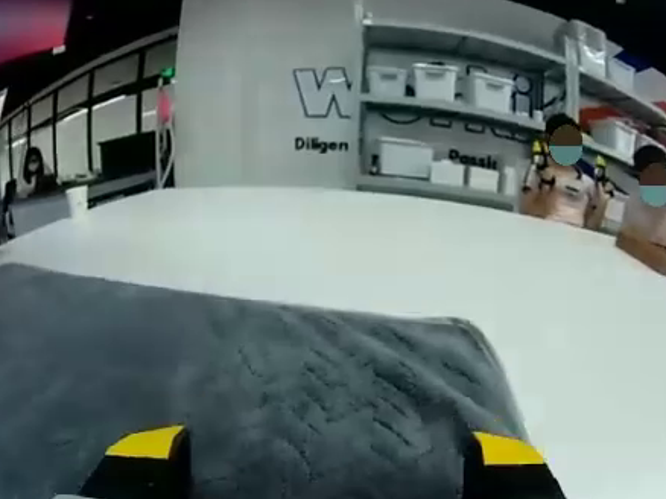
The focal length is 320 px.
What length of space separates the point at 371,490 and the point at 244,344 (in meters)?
0.137

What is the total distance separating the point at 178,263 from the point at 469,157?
2.648 metres

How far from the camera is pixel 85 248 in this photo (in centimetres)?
42.4

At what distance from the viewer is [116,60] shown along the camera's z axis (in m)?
3.077

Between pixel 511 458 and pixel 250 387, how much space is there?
0.146 meters

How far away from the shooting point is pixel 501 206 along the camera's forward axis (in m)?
2.191

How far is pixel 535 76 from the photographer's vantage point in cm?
212.6

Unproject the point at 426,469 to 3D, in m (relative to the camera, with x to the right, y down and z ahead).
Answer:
(0.046, 0.101, 0.121)

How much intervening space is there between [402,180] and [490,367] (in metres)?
2.095

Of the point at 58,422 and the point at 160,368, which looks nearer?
the point at 58,422

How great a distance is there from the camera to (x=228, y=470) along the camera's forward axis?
0.378 ft

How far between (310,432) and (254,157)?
2876 mm

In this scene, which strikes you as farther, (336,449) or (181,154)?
(181,154)

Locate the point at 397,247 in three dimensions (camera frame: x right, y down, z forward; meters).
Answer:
(0.095, -0.004, 0.466)

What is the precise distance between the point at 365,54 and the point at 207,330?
2738 millimetres

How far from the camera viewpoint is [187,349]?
204 millimetres

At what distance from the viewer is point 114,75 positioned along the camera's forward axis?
3155 millimetres

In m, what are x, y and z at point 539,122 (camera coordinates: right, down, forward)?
(1.420, -0.924, 1.777)

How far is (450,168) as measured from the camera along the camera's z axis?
213.2cm

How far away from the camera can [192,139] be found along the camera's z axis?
274.4cm

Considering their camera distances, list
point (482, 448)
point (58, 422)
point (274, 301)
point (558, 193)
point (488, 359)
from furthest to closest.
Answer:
point (558, 193)
point (274, 301)
point (488, 359)
point (58, 422)
point (482, 448)

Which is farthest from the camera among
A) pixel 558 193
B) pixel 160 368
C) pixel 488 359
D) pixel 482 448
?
pixel 558 193

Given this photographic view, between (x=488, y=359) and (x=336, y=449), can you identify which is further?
(x=488, y=359)
